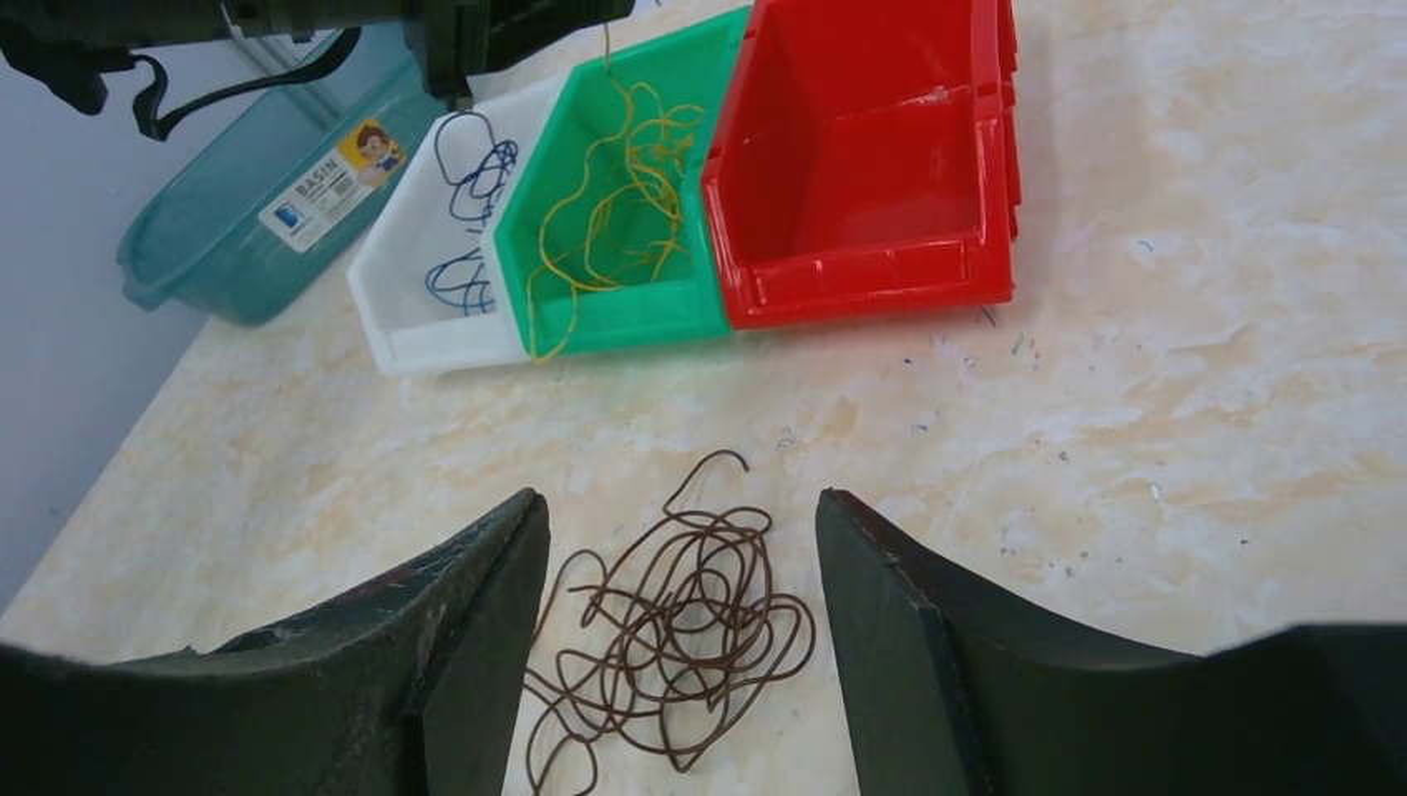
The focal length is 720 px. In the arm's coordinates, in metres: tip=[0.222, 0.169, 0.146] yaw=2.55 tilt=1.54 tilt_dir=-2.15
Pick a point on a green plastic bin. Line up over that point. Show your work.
Green plastic bin: pixel (666, 310)
Going straight down, the gripper lands at: (871, 686)
Gap right in the image ≈ -0.061 m
Gap up in the image ≈ 0.168 m
Image right, in the arm's axes = (cos(yaw), sin(yaw)) = (cos(2.55), sin(2.55)) = (-0.830, 0.558)
Image up, in the arm's axes = (-sin(yaw), cos(yaw)) = (-0.558, -0.830)
Move = gap right * image right + gap up * image up = -0.061 * (-0.830, 0.558) + 0.168 * (-0.558, -0.830) = (-0.043, -0.173) m
New position = tip + move = (0.222, 0.169) + (-0.043, -0.173) = (0.179, -0.004) m
Distance to move = sqrt((-0.043)^2 + (-0.173)^2) = 0.178 m
Lined up already (within 0.02 m)? 0.178 >= 0.02, so no
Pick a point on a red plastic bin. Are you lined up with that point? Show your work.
Red plastic bin: pixel (861, 178)
Going straight down, the gripper lands at: (871, 686)
Gap right in the image ≈ 0.037 m
Gap up in the image ≈ 0.254 m
Image right, in the arm's axes = (cos(yaw), sin(yaw)) = (cos(2.55), sin(2.55)) = (-0.830, 0.558)
Image up, in the arm's axes = (-sin(yaw), cos(yaw)) = (-0.558, -0.830)
Move = gap right * image right + gap up * image up = 0.037 * (-0.830, 0.558) + 0.254 * (-0.558, -0.830) = (-0.172, -0.190) m
New position = tip + move = (0.222, 0.169) + (-0.172, -0.190) = (0.050, -0.021) m
Distance to move = sqrt((-0.172)^2 + (-0.190)^2) = 0.256 m
Lined up (within 0.02 m)? 0.256 >= 0.02, so no
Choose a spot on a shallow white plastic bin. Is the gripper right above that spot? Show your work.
Shallow white plastic bin: pixel (442, 330)
Going straight down, the gripper lands at: (871, 686)
Gap right in the image ≈ -0.206 m
Gap up in the image ≈ 0.213 m
Image right, in the arm's axes = (cos(yaw), sin(yaw)) = (cos(2.55), sin(2.55)) = (-0.830, 0.558)
Image up, in the arm's axes = (-sin(yaw), cos(yaw)) = (-0.558, -0.830)
Move = gap right * image right + gap up * image up = -0.206 * (-0.830, 0.558) + 0.213 * (-0.558, -0.830) = (0.052, -0.292) m
New position = tip + move = (0.222, 0.169) + (0.052, -0.292) = (0.274, -0.123) m
Distance to move = sqrt(0.052^2 + (-0.292)^2) = 0.297 m
Lined up (within 0.02 m)? 0.297 >= 0.02, so no
